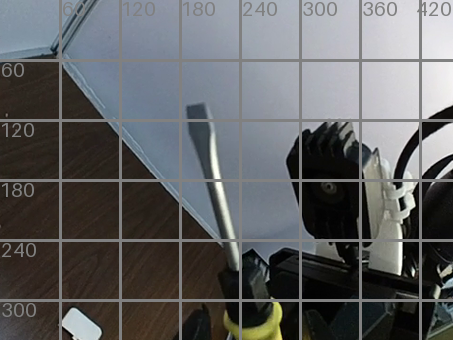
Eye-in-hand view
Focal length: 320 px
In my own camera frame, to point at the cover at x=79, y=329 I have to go down.
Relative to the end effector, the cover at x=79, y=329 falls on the left.
